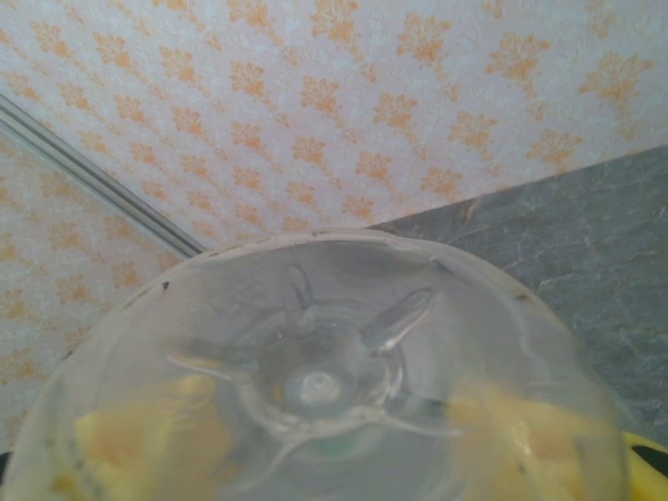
Give the depth of point (500, 49) relative to the camera.
The depth is 39.9 centimetres.
Depth comparison between point (453, 244) and point (651, 207): which is farther?
Point (453, 244) is the farther one.
Tell me the distance between the camera and point (626, 201).
41.3 centimetres from the camera.
closer to camera: point (172, 228) or point (564, 182)?
The nearer one is point (564, 182).
What is the direct line distance between point (626, 201) and point (172, 228)?
About 77.4 centimetres apart.
Is point (518, 86) nearer than 20 centimetres to the camera or not?
No
Work out how far point (453, 244) is from point (518, 86).
Best guess: 19.7 centimetres.
